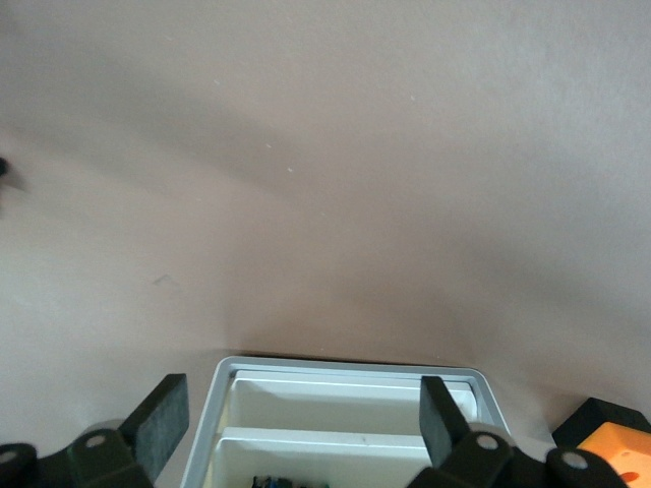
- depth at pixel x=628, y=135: 29.9 centimeters.
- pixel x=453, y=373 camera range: 42.4 centimeters.
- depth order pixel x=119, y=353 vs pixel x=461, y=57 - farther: Pixel x=119, y=353.
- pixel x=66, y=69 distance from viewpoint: 29.2 centimeters.
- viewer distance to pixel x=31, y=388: 47.7 centimeters.
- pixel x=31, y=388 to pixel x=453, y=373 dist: 50.1 centimeters.
